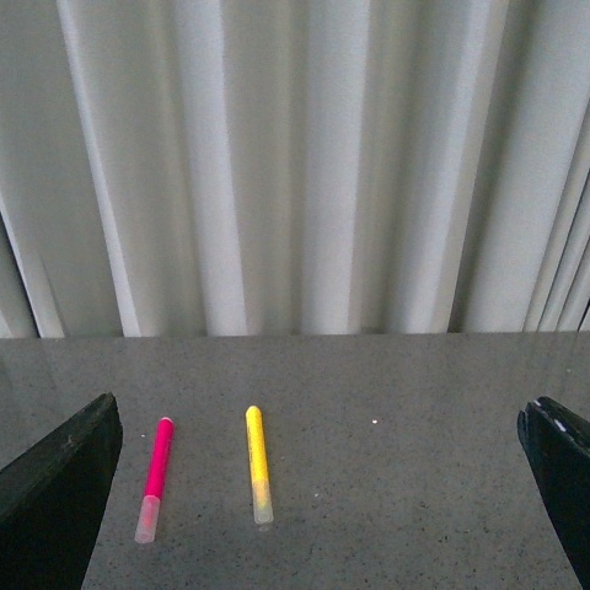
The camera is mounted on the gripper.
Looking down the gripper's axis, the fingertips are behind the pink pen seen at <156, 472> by 0.229 m.
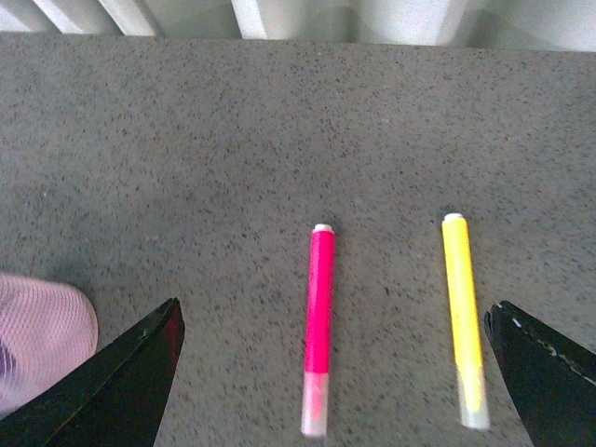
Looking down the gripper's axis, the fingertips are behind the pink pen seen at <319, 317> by 0.100 m.
